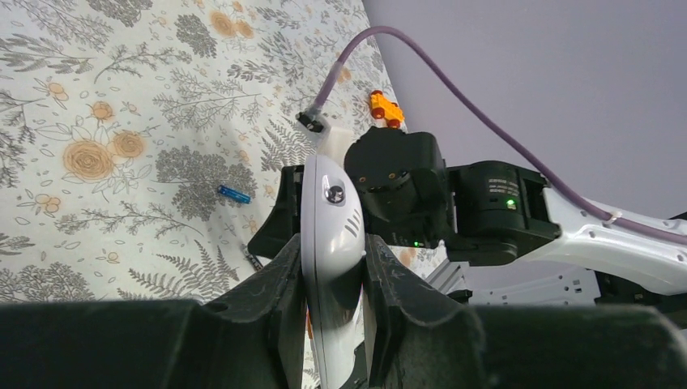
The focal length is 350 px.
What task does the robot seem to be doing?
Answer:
It seems to be handling a white, rounded object at its gripper above the patterned surface, though the exact goal isn't clear.
Looking at this photo, what's the depth of the surface at 571,309? Answer in mm.
Answer:
34 mm
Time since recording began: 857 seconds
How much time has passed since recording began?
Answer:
857 seconds
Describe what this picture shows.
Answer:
A black gripper in the foreground and a white robot arm with black joints and a purple cable are over a surface with a floral and leaf print, where a few small colourful items lie.
Which one is more distant from the lens: the surface at 49,79 or the point at 327,203?
Answer:
The surface at 49,79
Tell me how far into the scene the surface at 125,117 sits, measured from the camera. Answer in mm.
Answer:
361 mm
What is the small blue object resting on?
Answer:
It is lying on the surface with the floral and leaf print.
